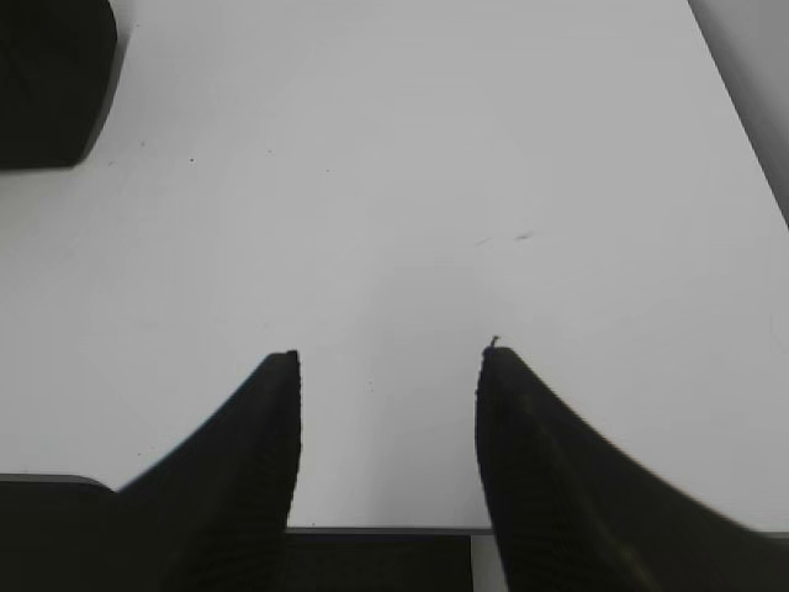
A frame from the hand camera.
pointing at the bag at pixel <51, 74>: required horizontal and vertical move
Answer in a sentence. The offset is 21.2 cm to the left and 2.7 cm up.
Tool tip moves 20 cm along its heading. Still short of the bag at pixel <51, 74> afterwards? Yes
